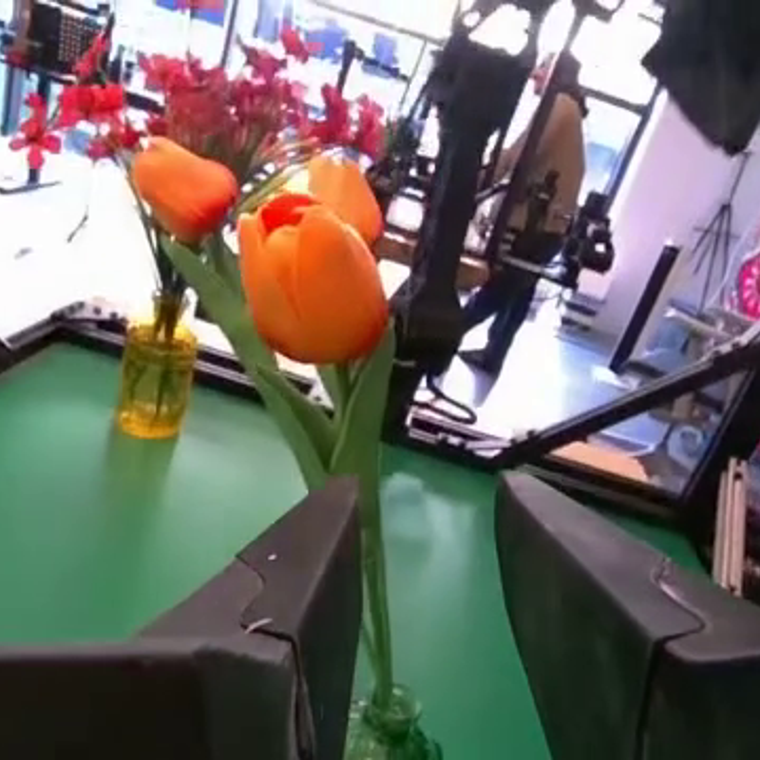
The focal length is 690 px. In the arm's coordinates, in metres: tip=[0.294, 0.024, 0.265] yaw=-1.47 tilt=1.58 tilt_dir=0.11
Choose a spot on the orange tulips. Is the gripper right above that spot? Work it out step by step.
Orange tulips: at (313, 275)
Going straight down, the gripper lands: below the picture
Offset right in the picture ≈ -0.029 m
Offset up in the picture ≈ 0.060 m
Picture right, in the arm's axes = (cos(yaw), sin(yaw)) = (cos(-1.47), sin(-1.47)) = (0.101, -0.995)
Picture up, in the arm's axes = (-sin(yaw), cos(yaw)) = (0.995, 0.101)
Move = offset right · picture right + offset up · picture up = -0.029 · (0.101, -0.995) + 0.060 · (0.995, 0.101) = (0.057, 0.035) m
Target = tip + move = (0.294, 0.024) + (0.057, 0.035) = (0.351, 0.059) m
Distance to move = √(0.057² + 0.035²) = 0.067 m
Lined up (within 0.02 m)? 0.067 ≥ 0.02, so no
